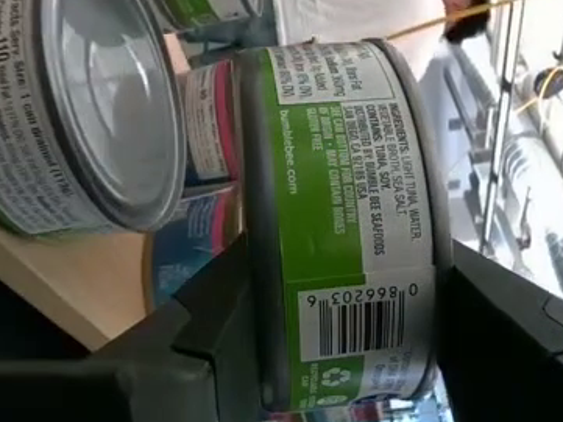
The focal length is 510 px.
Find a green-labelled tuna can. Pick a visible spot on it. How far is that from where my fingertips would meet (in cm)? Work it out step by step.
Where the fingertips would meet: at (338, 258), depth ≈ 11.0 cm
Green-labelled tuna can: at (343, 228), depth ≈ 8.4 cm
Ahead = object depth − fingertip depth = 8.4 − 11.0 = -2.6 cm
Right of the fingertips ≈ -0.1 cm
Down from the fingertips ≈ -1.0 cm
Distance = √(ahead² + right² + down²) = √((-2.6)² + (-0.1)² + (-1.0)²) = 2.8 cm
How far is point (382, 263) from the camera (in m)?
0.084
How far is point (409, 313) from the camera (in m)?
0.086
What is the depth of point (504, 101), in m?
4.440
